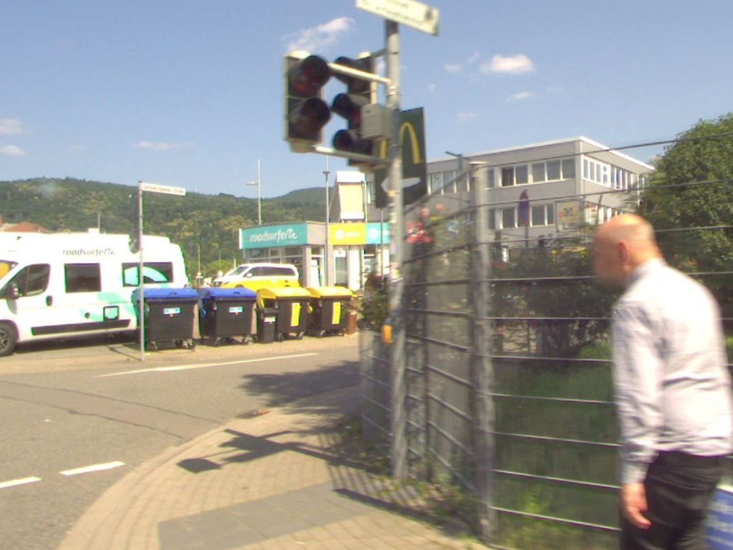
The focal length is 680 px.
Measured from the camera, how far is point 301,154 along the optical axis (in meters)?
4.75

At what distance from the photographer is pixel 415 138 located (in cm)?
851

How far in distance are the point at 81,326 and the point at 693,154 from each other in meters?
15.7

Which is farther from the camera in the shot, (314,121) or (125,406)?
(125,406)

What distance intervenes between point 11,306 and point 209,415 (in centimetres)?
944

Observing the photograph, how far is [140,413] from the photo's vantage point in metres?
8.93

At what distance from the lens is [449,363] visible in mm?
4463

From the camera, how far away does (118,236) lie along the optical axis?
18217 millimetres

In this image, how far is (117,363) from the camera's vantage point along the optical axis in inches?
591

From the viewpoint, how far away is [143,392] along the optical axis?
418 inches

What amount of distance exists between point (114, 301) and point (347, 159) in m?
14.3

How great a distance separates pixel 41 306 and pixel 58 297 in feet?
1.35

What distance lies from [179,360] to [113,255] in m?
3.91

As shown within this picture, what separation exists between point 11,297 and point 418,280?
44.2 feet

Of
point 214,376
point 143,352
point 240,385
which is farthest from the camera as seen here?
point 143,352

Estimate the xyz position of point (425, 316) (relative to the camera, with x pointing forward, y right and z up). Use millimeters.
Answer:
(5350, 473, -313)

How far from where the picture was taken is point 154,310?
16986 mm

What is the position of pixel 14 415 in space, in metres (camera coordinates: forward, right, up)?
(8.98, -4.21, -1.64)

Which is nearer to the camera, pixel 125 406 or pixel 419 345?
pixel 419 345

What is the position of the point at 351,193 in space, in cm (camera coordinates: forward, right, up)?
(6483, -125, 738)

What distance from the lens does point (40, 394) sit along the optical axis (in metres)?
10.5

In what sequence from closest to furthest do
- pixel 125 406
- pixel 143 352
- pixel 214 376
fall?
pixel 125 406 → pixel 214 376 → pixel 143 352

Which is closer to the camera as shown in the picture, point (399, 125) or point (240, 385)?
point (399, 125)
